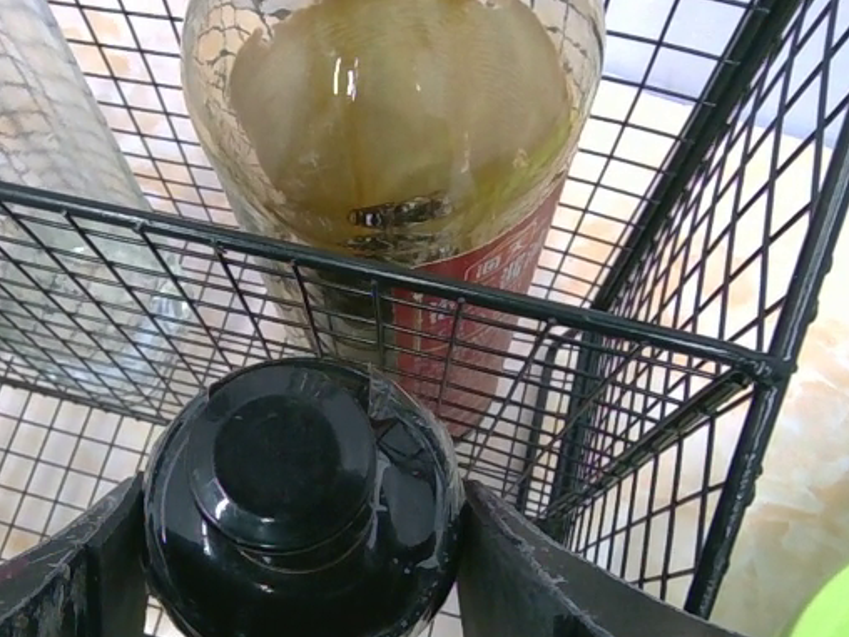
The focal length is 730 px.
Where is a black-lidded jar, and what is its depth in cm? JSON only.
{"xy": [305, 499], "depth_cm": 10.5}
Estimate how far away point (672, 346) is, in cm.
10.2
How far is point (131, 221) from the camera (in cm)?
11.5
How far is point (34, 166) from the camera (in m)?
0.160
